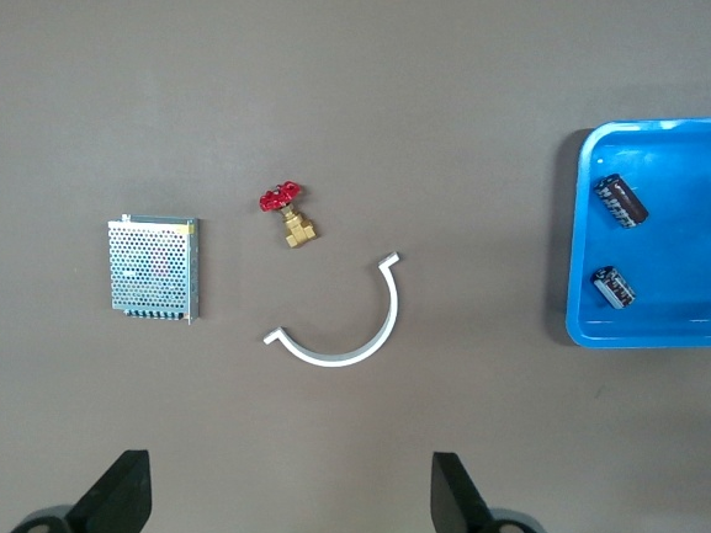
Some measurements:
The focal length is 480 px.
Distance from the claw tips to the red-handled brass valve is estimated at 42 cm.
